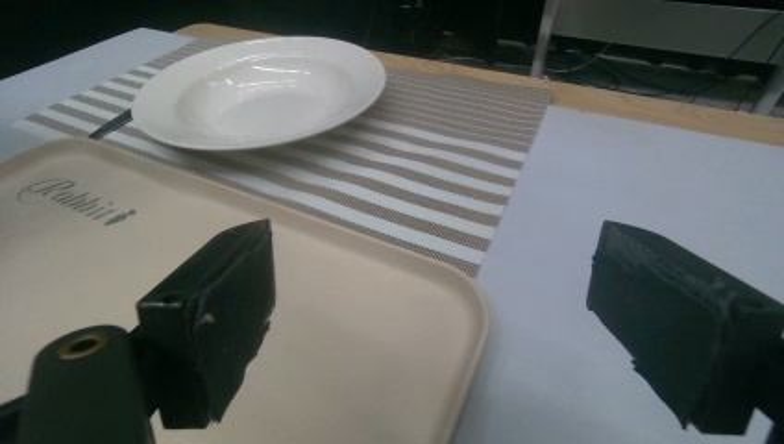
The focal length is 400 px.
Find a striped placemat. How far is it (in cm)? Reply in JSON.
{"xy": [404, 176], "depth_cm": 30.2}
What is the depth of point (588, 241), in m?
0.250
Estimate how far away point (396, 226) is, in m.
0.265
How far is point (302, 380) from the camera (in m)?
0.190
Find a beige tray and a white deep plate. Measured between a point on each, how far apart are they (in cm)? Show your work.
Beige tray: at (361, 372), depth ≈ 19.1 cm
White deep plate: at (259, 93), depth ≈ 39.4 cm
Difference across the image ≈ 22.9 cm
Depth difference = 39.4 - 19.1 = 20.3 cm
Total distance = sqrt(difference across the image^2 + depth difference^2) = sqrt(22.9^2 + 20.3^2) = 30.6 cm
